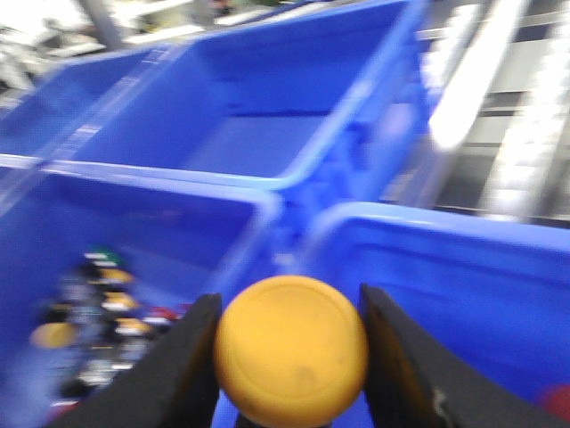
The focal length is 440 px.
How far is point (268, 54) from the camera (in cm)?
69.2
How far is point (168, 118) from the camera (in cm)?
74.5
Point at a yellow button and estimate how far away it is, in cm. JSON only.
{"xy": [291, 347], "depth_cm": 10.9}
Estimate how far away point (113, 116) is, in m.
0.670
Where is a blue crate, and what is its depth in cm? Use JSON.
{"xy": [305, 109], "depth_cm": 73.7}
